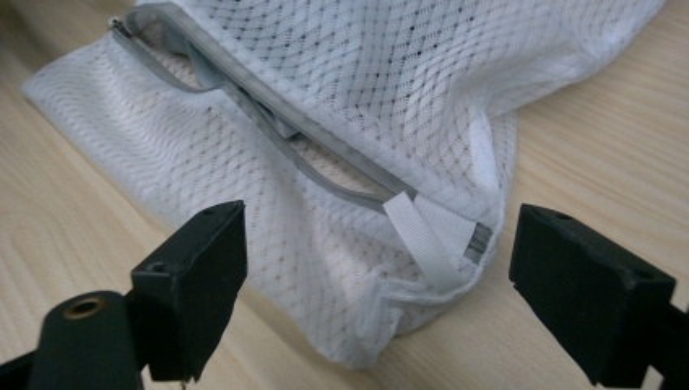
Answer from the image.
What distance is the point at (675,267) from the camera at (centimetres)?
14 centimetres
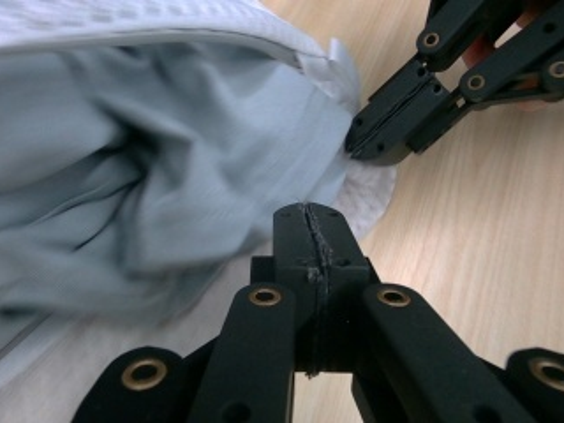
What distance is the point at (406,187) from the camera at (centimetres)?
19 centimetres
